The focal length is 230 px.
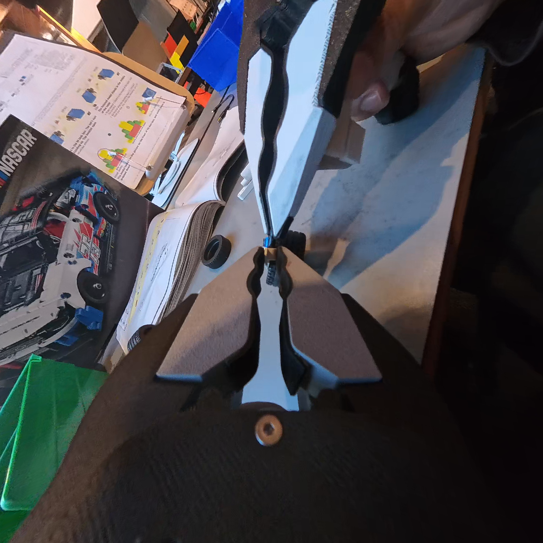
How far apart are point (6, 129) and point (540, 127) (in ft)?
2.076

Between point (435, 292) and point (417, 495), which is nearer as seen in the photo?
point (417, 495)

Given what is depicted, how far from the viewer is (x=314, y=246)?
189 mm

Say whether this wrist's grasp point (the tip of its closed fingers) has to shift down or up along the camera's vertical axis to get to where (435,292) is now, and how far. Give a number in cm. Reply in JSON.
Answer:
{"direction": "down", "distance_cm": 2.6}

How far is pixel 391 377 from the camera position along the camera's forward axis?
0.212 ft

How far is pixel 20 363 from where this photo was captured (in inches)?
14.50

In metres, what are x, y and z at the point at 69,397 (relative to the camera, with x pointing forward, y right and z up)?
(0.254, -0.224, -0.140)

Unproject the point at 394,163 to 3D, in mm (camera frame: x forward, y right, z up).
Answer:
(168, 91, 79)

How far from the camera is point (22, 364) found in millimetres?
369

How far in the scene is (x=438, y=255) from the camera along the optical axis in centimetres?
12.5

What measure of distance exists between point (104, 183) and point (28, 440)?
0.394 metres

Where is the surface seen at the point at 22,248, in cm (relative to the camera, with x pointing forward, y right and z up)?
(35.5, -38.9, 3.6)

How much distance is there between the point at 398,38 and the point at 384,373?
0.496 feet

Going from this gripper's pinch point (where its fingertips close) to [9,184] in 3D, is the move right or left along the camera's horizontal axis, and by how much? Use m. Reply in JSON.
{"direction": "left", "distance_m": 0.388}

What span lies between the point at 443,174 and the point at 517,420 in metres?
0.178

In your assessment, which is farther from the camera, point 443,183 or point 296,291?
point 443,183

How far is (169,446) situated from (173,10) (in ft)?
23.005

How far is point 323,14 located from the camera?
9.3 centimetres

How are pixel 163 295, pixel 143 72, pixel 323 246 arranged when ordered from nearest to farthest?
pixel 323 246 → pixel 163 295 → pixel 143 72

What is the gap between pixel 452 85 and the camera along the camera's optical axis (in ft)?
0.530

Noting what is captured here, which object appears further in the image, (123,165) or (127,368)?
(123,165)

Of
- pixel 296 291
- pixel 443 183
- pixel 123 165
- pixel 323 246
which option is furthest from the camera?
pixel 123 165

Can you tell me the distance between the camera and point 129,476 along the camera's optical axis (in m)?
0.043

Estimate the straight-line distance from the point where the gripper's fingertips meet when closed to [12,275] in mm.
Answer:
448

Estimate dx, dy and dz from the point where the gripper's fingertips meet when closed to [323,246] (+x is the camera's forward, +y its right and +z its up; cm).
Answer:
(2.9, 4.2, 0.5)

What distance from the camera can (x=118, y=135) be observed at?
51.8 cm

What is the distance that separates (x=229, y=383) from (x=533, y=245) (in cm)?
25.5
